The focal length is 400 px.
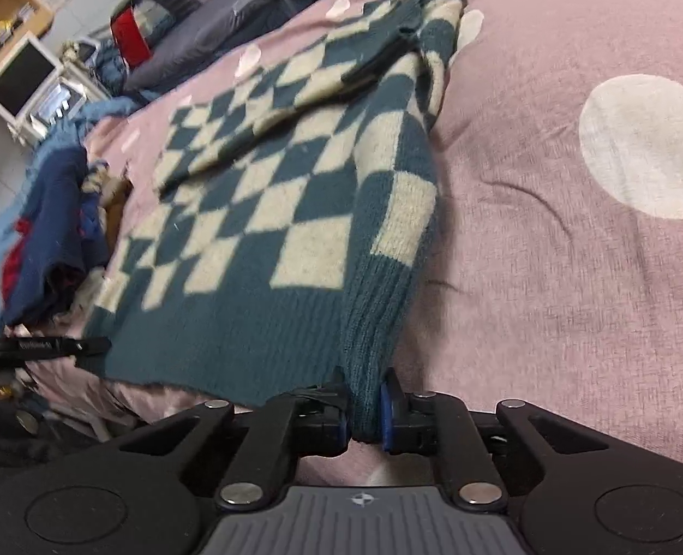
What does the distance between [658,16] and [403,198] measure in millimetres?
185

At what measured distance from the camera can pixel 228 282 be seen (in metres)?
0.26

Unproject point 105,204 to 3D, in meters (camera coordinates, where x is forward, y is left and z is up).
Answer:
(0.574, 0.385, 0.116)

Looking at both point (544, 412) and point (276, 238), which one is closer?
point (544, 412)

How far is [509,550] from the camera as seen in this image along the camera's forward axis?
4.3cm

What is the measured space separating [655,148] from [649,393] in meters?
0.10

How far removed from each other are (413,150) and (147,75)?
1.87m

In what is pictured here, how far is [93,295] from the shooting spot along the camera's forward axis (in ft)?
1.60

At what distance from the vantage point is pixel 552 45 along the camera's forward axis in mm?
171

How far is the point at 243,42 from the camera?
43.62 inches

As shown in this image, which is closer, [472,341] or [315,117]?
[472,341]

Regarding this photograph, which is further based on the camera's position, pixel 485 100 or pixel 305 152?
pixel 305 152

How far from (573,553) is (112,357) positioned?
1.266 feet

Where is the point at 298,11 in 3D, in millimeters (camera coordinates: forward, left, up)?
(909, 124, 703)

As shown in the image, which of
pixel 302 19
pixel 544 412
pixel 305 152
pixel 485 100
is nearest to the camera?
pixel 544 412

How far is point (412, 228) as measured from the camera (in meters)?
0.15

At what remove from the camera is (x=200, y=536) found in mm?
47

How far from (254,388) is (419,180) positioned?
0.409 feet

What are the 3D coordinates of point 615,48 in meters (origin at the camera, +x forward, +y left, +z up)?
(0.144, -0.134, 0.114)

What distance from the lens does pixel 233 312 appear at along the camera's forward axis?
0.24 meters

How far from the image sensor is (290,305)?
0.21 metres

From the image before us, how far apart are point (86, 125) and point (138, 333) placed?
3.265 feet

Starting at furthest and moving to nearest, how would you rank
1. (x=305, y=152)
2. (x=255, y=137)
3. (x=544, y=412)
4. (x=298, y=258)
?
(x=255, y=137), (x=305, y=152), (x=298, y=258), (x=544, y=412)
